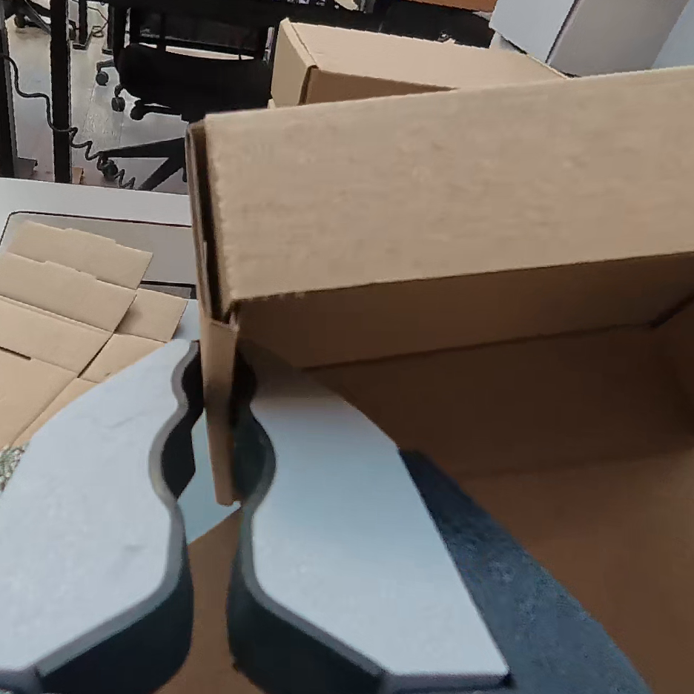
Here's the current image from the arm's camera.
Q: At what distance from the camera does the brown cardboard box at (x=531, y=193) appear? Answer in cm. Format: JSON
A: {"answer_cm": 10.2}
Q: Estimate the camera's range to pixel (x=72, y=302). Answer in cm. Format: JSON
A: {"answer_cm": 36.0}
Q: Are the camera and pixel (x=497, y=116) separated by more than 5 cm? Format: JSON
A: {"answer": true}
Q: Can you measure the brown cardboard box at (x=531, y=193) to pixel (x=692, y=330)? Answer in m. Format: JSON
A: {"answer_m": 0.134}
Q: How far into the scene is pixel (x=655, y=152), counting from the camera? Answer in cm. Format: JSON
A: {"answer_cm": 11.0}
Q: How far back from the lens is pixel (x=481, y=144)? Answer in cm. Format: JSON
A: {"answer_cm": 10.6}
